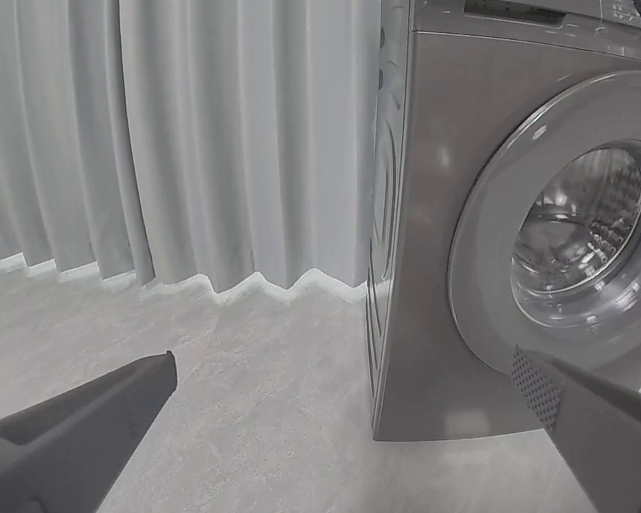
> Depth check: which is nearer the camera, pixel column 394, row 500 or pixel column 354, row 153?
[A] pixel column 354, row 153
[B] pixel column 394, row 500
B
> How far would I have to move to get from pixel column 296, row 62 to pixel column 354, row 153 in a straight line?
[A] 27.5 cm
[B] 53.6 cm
A
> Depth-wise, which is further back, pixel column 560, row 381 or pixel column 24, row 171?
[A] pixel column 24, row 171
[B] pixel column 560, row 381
A
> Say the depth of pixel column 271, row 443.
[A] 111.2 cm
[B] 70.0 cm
B
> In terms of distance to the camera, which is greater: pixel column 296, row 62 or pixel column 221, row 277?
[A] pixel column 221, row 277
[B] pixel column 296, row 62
A
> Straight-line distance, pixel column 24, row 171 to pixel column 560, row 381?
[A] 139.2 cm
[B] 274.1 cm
A
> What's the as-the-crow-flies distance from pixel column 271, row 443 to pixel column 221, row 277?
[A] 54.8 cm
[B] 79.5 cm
A
